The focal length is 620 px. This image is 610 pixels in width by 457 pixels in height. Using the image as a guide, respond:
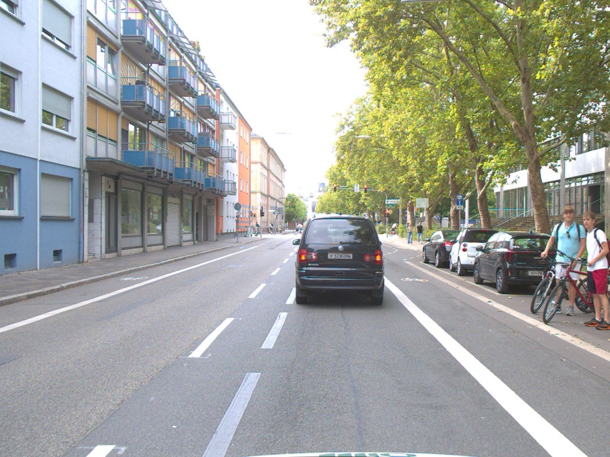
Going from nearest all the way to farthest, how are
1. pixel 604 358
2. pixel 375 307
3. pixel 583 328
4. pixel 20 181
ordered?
pixel 604 358 → pixel 583 328 → pixel 375 307 → pixel 20 181

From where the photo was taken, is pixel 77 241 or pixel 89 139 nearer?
pixel 77 241

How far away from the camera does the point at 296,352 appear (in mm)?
7527

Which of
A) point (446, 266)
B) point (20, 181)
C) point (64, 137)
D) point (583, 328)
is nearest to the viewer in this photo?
point (583, 328)

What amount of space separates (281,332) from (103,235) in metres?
18.3

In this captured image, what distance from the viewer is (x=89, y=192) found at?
25.2m

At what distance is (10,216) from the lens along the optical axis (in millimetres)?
18410

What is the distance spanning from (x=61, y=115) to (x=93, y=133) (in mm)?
3354

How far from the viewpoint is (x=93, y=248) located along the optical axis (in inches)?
999

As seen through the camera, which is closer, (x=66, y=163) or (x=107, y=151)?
(x=66, y=163)

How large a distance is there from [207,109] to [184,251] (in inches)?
502

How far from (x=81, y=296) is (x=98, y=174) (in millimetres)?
11807

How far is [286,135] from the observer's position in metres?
51.5

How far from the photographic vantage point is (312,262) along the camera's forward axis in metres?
11.4

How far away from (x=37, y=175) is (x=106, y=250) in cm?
646

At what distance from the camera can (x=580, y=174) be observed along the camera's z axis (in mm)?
50034

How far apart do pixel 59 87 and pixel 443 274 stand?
1428 cm

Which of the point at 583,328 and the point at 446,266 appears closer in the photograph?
the point at 583,328

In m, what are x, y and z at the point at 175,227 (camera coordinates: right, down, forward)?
(-7.91, -0.03, 38.29)

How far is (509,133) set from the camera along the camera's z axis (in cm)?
3094

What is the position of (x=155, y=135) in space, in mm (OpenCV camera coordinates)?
(-8029, -4779, 33615)

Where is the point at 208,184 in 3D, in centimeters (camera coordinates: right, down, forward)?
(-679, -295, 4378)

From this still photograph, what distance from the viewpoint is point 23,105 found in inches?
742
